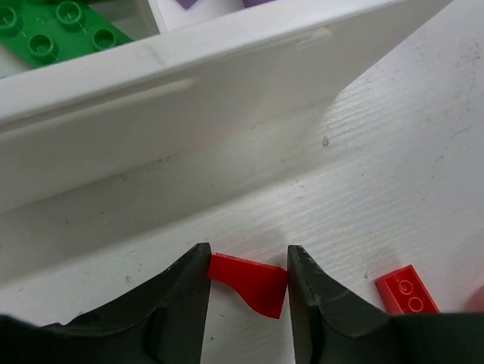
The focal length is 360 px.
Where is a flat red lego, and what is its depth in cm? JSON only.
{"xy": [404, 292], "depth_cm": 15.8}
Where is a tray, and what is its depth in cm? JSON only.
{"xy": [203, 89], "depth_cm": 8.3}
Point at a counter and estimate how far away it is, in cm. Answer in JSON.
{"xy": [432, 125], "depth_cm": 17.6}
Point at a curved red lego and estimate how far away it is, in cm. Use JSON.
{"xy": [253, 286], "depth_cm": 14.5}
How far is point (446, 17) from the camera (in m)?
0.18
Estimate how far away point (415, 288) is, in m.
0.16
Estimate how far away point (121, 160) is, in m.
0.13
